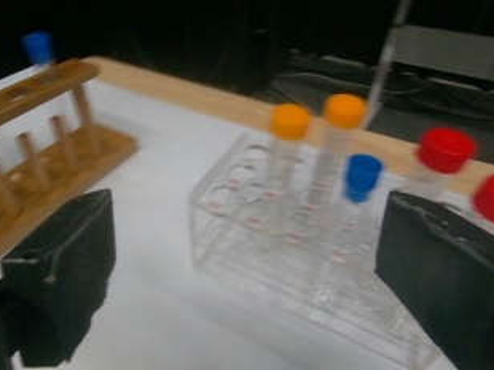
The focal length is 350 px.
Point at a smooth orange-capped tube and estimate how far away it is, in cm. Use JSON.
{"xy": [290, 120], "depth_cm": 17.8}
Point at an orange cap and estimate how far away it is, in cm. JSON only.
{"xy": [345, 106], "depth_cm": 18.8}
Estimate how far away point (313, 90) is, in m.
1.81
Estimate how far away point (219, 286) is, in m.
0.24
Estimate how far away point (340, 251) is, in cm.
18.2
